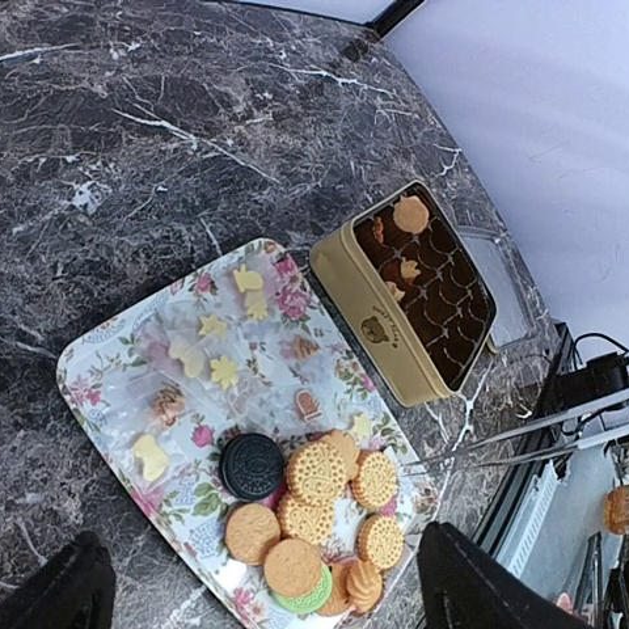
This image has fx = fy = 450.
Should a person facing the camera turn left to look at the flowered tray at (112, 380)?
a: yes b: no
b
To drag the flowered tray at (112, 380) away from the centre of the photo, which way should it be pulled, right or left?
a: left b: right
a
